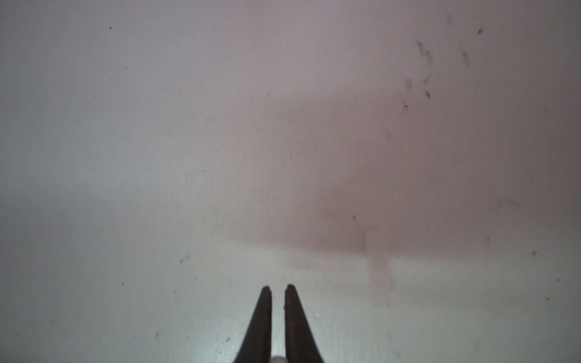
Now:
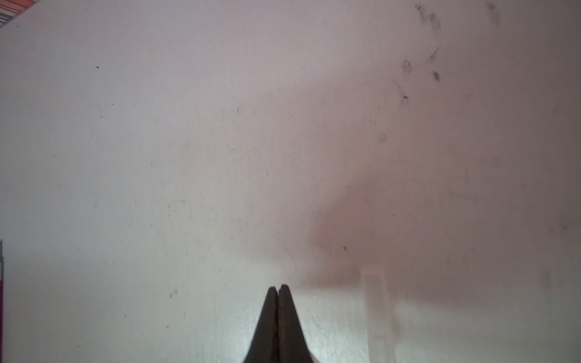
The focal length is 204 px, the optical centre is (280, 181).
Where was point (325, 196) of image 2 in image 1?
[341, 175]
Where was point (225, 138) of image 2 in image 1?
[253, 118]
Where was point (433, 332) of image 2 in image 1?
[416, 281]
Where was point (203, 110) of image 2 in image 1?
[232, 90]
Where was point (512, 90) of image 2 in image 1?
[474, 112]
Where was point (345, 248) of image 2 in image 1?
[354, 217]
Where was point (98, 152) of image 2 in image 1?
[103, 114]
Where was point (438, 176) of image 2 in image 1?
[425, 166]
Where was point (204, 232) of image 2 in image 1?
[225, 200]
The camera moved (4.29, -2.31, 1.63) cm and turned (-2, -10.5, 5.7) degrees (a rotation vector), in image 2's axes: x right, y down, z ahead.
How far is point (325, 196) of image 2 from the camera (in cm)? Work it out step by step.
In image 1: (341, 175)
Lens distortion: small
Corrected for the turn = (341, 175) rotated by (2, 10.5, -5.7) degrees = (383, 159)
Shift in x = 383 - 325 = 58 px
Pixels from centre = 383 - 280 = 103 px
Depth = (focal length * move right - pixels from centre * move ahead) / shift = (204 * 4.29 - 103 * 1.63) / 58 = (875.16 - 167.89) / 58 = 707.27 / 58 = 12.2 cm
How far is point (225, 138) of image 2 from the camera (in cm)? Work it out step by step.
In image 1: (253, 118)
Lens distortion: small
Corrected for the turn = (253, 118) rotated by (2, 10.5, -5.7) degrees = (284, 112)
Shift in x = 284 - 225 = 59 px
Pixels from centre = 284 - 280 = 4 px
Depth = (focal length * move right - pixels from centre * move ahead) / shift = (204 * 4.29 - 4 * 1.63) / 59 = (875.16 - 6.52) / 59 = 868.64 / 59 = 14.7 cm
